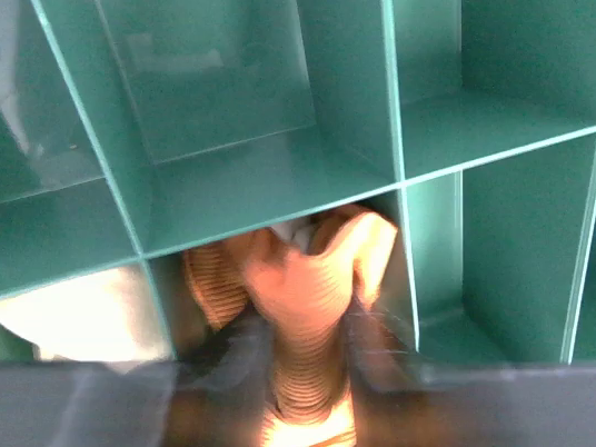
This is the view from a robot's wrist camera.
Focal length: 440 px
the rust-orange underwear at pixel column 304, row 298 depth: 10.2 centimetres.
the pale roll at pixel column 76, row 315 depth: 11.1 centimetres.
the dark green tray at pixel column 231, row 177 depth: 12.3 centimetres.
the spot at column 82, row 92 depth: 8.2 centimetres.
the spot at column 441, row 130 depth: 12.5 centimetres.
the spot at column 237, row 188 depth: 11.5 centimetres.
